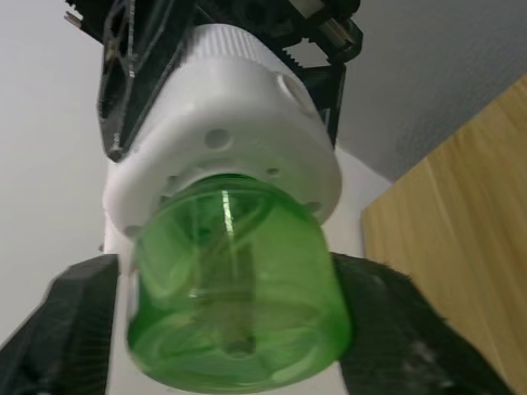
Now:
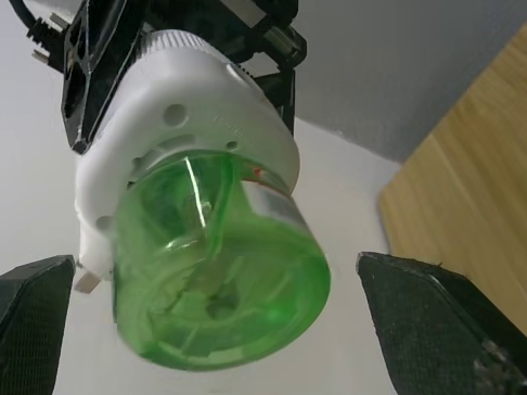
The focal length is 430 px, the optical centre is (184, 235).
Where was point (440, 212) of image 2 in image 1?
[421, 238]
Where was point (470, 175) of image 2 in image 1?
[457, 206]
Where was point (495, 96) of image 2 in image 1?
[495, 130]
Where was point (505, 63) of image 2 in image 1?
[512, 99]
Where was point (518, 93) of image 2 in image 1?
[519, 133]
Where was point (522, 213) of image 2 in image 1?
[501, 254]
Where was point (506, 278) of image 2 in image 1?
[474, 316]
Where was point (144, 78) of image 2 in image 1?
moved
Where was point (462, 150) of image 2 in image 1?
[454, 180]
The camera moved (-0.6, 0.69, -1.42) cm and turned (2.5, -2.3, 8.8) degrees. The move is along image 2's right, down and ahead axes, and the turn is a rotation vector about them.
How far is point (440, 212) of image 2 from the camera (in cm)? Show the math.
Match in image 1: (421, 238)
Lens distortion: small
With the camera's turn undone = (421, 238) rotated by (-2.5, 2.3, -8.8) degrees = (443, 219)
Shift in y = 219 − 212 = 7 px, too small to triangulate
Depth by eye ≈ 43.6 cm
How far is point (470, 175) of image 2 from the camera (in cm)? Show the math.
Match in image 1: (457, 206)
Lens distortion: too large to triangulate
Depth by eye ≈ 40.9 cm
